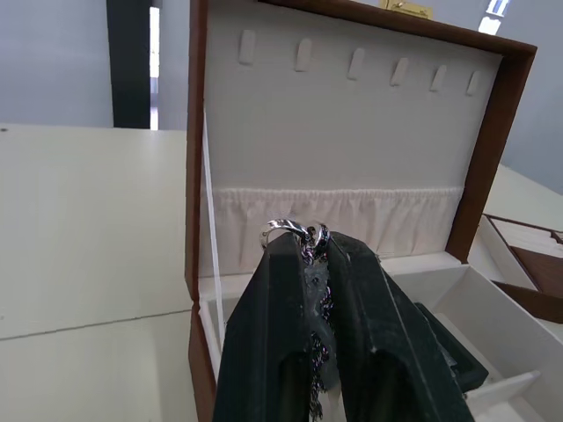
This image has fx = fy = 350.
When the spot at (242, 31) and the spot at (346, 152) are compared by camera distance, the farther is the spot at (346, 152).
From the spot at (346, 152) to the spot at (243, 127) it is 7.6 cm.
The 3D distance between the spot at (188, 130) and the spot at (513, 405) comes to 27.5 cm.
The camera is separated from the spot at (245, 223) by 23.0 cm.
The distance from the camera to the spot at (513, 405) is 23.2 cm.
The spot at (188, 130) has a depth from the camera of 19.3 cm.
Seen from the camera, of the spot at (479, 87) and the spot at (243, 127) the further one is the spot at (479, 87).
